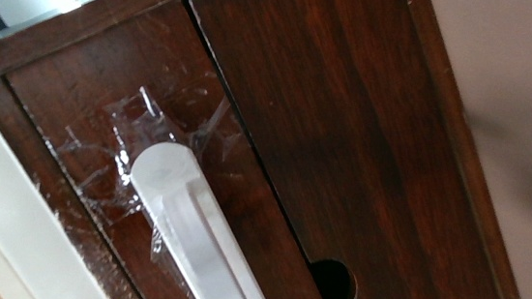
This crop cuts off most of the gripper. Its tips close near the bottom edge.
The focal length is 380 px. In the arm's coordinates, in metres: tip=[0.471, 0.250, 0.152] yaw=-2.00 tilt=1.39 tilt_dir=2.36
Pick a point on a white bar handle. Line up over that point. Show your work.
White bar handle: pixel (213, 248)
Going straight down, the gripper lands at: (530, 122)
Gap right in the image ≈ -0.020 m
Gap up in the image ≈ -0.004 m
Image right, in the arm's axes = (cos(yaw), sin(yaw)) = (cos(-2.00), sin(-2.00)) = (-0.416, -0.909)
Image up, in the arm's axes = (-sin(yaw), cos(yaw)) = (0.909, -0.416)
Move = gap right × image right + gap up × image up = -0.020 × (-0.416, -0.909) + (-0.004) × (0.909, -0.416) = (0.005, 0.020) m
New position = tip + move = (0.471, 0.250) + (0.005, 0.020) = (0.476, 0.270) m
Length of the move = √(0.005² + 0.020²) = 0.021 m
Lined up already (within 0.02 m)? 0.021 ≥ 0.02, so no
